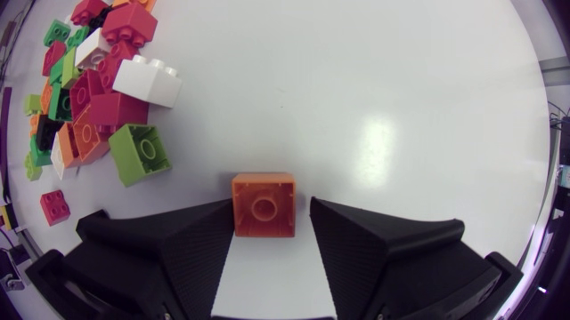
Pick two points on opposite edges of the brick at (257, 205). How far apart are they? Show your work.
Physical size: about 3.5 cm
Edge pixels: (233, 205), (294, 205)
Size in the image = 294 - 233 = 61 px
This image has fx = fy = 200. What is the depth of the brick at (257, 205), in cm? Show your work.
Depth = focal length * physical size / size in the image = 200 * 3.5 / 61 = 11.5 cm
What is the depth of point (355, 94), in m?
0.117
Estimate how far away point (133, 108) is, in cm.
10.1
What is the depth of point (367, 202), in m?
0.121
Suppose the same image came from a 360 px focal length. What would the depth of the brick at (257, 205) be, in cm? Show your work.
Depth = focal length * physical size / size in the image = 360 * 3.5 / 61 = 20.7 cm
